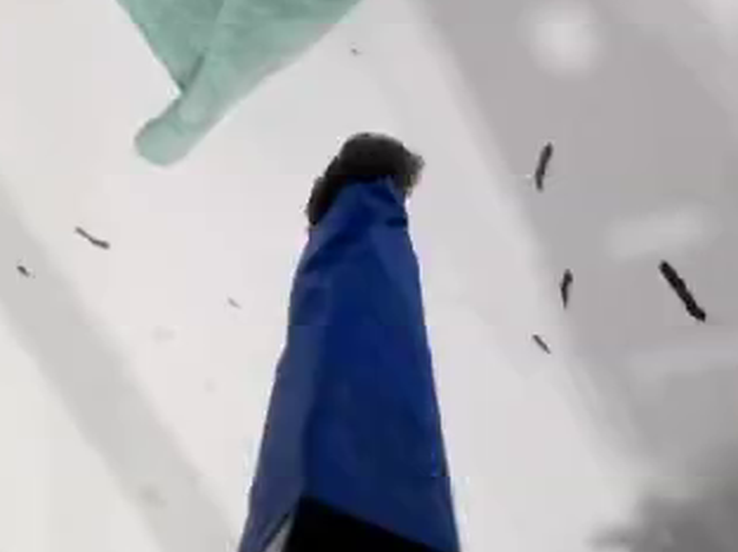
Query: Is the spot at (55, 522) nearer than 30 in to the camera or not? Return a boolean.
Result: True
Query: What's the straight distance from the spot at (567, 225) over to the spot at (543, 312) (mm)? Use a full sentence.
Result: The estimated distance from the spot at (543, 312) to the spot at (567, 225) is 25 mm.
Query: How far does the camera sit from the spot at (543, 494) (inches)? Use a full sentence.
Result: The spot at (543, 494) is at a depth of 12.0 in.
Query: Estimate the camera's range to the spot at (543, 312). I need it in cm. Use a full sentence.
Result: From where the picture was taken, the spot at (543, 312) is about 27.7 cm away.
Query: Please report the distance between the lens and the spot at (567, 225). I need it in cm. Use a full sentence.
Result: Relative to the camera, the spot at (567, 225) sits at a depth of 26.3 cm.
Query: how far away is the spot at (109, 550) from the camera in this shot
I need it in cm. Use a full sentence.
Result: The spot at (109, 550) lies at roughly 38.2 cm from the camera.
